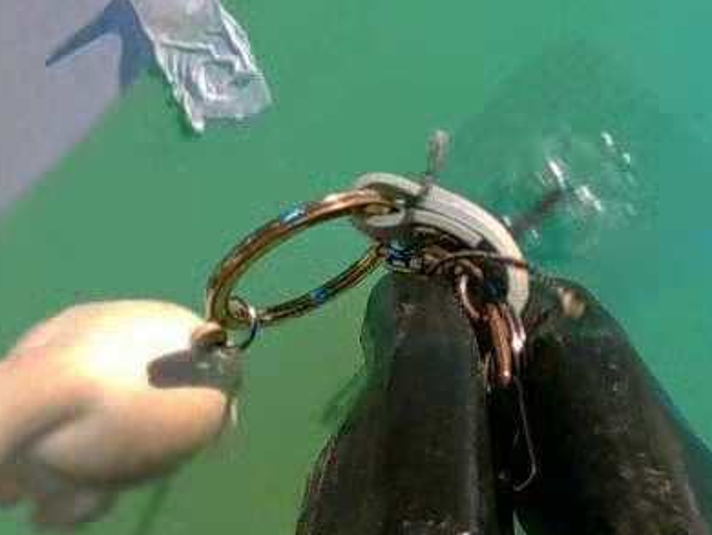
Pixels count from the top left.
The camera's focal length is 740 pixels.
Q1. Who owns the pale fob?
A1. Can't tell from the photo

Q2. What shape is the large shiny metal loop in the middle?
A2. A round ring

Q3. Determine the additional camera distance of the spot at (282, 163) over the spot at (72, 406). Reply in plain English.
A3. 11.9 cm farther.

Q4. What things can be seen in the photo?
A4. Metal rings, a pale fob, dark gripper fingers, a green surface and a crinkled silvery piece

